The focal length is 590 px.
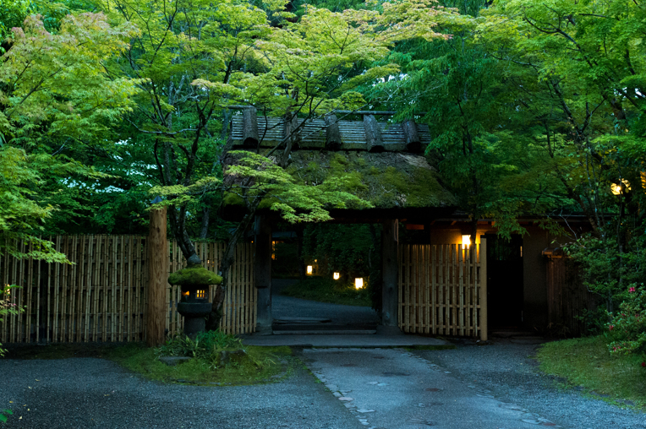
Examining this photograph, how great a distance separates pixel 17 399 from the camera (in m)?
6.45

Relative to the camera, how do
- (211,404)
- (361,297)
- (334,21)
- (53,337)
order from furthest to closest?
(361,297) > (53,337) > (334,21) > (211,404)

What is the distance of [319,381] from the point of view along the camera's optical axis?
25.5 ft

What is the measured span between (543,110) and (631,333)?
16.4ft

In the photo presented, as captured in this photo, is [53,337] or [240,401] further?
[53,337]

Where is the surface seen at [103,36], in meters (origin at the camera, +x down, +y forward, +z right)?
(-1.84, 5.99, -2.27)

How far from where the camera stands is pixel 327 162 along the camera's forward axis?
1192cm

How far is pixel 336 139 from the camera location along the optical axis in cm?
1228

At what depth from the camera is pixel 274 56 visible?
789 cm

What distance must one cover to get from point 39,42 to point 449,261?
8571 mm

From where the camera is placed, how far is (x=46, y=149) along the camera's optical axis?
9.26 m

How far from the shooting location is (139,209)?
12.7 meters

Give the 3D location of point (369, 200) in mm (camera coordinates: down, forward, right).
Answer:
(-265, 11128, 878)

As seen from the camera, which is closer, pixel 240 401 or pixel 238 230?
pixel 240 401

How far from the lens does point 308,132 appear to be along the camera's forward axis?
12492 millimetres

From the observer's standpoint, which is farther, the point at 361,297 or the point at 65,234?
the point at 361,297

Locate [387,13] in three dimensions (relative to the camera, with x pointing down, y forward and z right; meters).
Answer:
(-2.94, 8.59, 0.94)

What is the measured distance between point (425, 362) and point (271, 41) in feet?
17.6

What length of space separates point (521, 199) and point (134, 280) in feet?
23.4

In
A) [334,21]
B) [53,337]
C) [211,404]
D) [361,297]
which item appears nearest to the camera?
[211,404]

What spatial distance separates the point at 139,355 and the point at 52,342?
1974mm

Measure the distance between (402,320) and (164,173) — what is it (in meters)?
5.60

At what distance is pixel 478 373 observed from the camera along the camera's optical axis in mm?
8517
